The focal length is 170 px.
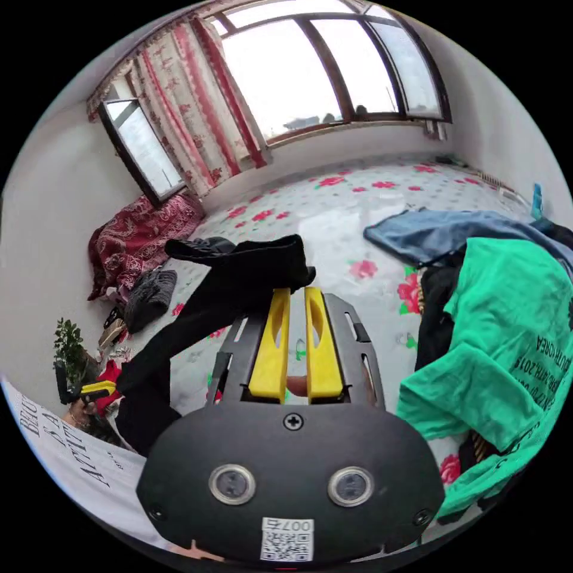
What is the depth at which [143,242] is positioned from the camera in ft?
3.616

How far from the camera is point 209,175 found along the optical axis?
1389mm

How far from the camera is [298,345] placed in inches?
16.42

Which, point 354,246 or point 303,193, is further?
point 303,193

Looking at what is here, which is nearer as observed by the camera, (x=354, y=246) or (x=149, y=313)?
(x=354, y=246)

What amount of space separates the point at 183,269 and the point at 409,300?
48.86 inches

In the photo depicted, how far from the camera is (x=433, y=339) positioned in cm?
24.6

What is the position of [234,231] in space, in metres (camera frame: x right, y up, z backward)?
(-0.363, 0.419, -1.078)

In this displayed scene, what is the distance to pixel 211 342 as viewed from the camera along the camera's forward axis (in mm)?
532

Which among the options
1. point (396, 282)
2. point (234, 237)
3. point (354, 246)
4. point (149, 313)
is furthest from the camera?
point (234, 237)

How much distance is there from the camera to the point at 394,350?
1.053ft

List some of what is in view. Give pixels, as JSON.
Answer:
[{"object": "plant", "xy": [68, 345]}]

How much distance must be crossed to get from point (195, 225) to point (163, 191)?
0.569 metres

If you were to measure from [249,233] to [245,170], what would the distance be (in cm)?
98.4

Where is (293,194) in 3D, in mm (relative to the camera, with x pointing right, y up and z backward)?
(49, 729, -1134)

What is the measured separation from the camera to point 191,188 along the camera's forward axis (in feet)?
5.014

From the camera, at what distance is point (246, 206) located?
4.420 ft

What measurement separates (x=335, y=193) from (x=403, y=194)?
1.366ft
